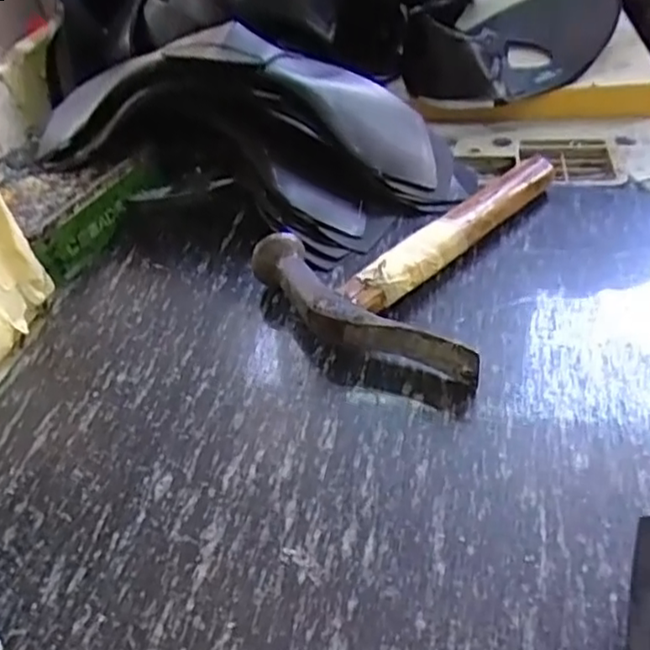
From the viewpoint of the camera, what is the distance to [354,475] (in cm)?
28.9

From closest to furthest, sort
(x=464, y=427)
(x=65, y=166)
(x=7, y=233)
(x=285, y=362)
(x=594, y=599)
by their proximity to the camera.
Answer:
(x=594, y=599) → (x=464, y=427) → (x=285, y=362) → (x=7, y=233) → (x=65, y=166)

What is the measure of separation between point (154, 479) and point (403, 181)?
0.259 metres

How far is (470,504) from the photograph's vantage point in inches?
10.70

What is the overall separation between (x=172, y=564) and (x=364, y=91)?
1.138 feet

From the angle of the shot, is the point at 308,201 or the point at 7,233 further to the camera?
the point at 308,201

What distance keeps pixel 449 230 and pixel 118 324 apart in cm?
19.9

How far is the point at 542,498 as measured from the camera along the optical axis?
27.2 cm

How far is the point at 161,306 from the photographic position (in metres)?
0.398

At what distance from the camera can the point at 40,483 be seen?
302 millimetres

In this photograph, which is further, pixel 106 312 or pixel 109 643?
pixel 106 312

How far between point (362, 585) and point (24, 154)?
0.428 m

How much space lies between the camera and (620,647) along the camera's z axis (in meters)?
0.225

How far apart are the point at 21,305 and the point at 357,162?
0.229m

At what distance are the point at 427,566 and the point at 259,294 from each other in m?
0.195

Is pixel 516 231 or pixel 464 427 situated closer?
pixel 464 427

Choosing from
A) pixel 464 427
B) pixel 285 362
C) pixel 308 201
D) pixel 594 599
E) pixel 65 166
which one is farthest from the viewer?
pixel 65 166

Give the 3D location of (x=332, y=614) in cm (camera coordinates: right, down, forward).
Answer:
(0.3, 10.4, 24.3)

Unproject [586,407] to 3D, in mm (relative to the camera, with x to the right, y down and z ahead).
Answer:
(119, 37, 306)

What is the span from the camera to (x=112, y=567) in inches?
10.47

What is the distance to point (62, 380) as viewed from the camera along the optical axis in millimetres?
356

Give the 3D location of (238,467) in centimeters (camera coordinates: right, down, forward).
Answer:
(-3.8, 6.3, 29.9)

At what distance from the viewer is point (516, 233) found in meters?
0.424
